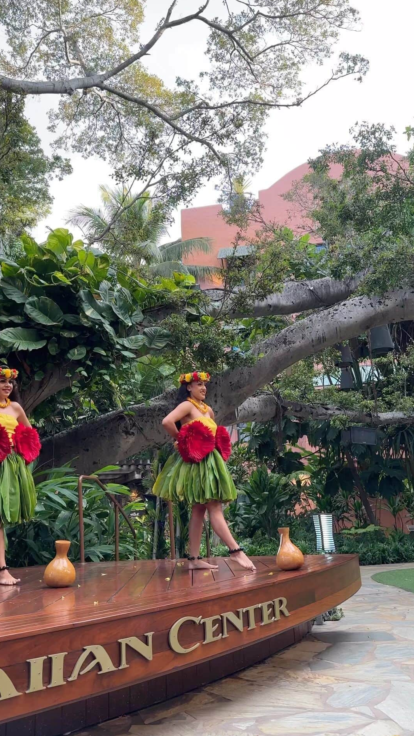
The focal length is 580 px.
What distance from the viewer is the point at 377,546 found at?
35.0 feet

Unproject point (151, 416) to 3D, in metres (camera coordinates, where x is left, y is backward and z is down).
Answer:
(0.62, -6.52, 0.54)

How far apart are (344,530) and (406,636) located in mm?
7371

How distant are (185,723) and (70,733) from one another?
54cm

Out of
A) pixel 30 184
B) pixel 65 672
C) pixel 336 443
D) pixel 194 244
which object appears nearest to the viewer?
pixel 65 672

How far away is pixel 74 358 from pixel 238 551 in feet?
7.63

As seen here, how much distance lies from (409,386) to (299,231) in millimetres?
3991

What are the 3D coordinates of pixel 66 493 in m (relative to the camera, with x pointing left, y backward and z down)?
(1.35, -5.54, 1.21)

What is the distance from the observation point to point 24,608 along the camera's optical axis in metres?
2.52

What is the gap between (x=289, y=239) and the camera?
28.0 feet

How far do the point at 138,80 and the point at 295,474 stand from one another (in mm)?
8258

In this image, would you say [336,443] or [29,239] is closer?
[29,239]

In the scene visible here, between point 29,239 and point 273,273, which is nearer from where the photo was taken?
point 29,239

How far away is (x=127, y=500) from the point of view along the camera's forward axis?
15003 millimetres

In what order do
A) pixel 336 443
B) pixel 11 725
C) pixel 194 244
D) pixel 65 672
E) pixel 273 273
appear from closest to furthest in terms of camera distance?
pixel 65 672, pixel 11 725, pixel 273 273, pixel 336 443, pixel 194 244

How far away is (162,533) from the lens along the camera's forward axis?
28.8 ft

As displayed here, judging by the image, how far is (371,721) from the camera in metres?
2.73

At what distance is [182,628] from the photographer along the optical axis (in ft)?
8.50

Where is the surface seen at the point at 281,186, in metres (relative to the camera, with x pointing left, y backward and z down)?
(-2.29, -17.81, -5.61)

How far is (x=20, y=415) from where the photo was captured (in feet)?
13.0

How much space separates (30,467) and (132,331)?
194 centimetres

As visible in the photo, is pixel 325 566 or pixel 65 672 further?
pixel 325 566

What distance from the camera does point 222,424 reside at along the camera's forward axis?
783cm
